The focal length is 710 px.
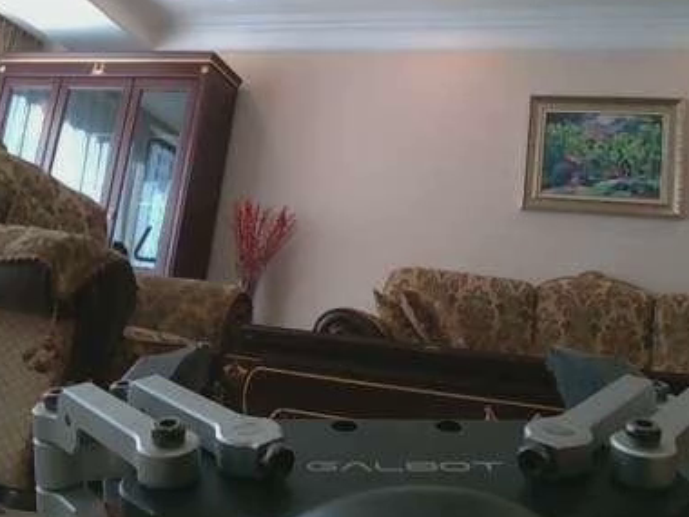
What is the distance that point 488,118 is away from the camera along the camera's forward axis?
3.95 metres

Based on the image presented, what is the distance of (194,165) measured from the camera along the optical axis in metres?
4.00

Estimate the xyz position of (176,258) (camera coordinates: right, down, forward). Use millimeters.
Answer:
(-923, -5, 3915)

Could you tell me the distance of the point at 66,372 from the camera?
5.917 ft

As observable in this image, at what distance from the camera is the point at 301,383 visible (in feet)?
5.92

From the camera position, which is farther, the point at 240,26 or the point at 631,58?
the point at 240,26

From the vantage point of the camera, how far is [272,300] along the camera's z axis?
4.10m

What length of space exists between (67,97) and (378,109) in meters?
1.93

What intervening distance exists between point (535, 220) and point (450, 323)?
968 millimetres

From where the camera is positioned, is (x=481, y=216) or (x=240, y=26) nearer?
(x=481, y=216)

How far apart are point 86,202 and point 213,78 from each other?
164.4cm

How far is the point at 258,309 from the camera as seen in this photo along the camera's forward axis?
4.06 metres

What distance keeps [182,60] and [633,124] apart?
2540 mm

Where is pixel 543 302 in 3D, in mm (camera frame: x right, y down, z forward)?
(955, 205, 3448)

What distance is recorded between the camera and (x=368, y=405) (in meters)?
1.74

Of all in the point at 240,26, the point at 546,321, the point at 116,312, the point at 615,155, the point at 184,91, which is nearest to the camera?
the point at 116,312

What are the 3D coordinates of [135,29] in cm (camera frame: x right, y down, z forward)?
(-135.4, -147.6, 445.7)

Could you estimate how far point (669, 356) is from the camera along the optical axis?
123.40 inches

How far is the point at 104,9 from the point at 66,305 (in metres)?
3.01

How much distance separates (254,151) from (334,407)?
110.09 inches

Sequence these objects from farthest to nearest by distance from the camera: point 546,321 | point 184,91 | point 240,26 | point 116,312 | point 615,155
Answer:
1. point 240,26
2. point 184,91
3. point 615,155
4. point 546,321
5. point 116,312

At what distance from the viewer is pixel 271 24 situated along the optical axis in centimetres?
444.1
